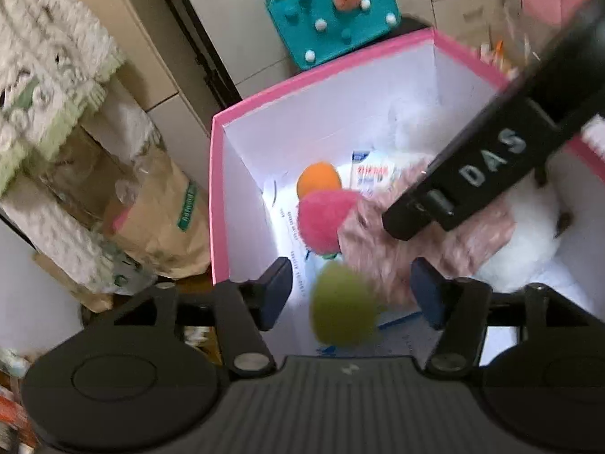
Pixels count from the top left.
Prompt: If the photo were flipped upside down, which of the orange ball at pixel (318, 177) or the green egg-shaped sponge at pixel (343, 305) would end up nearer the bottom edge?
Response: the orange ball

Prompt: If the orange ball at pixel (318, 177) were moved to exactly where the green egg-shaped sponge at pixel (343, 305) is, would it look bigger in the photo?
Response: yes

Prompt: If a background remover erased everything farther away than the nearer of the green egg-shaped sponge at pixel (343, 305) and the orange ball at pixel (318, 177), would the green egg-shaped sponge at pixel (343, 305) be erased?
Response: no

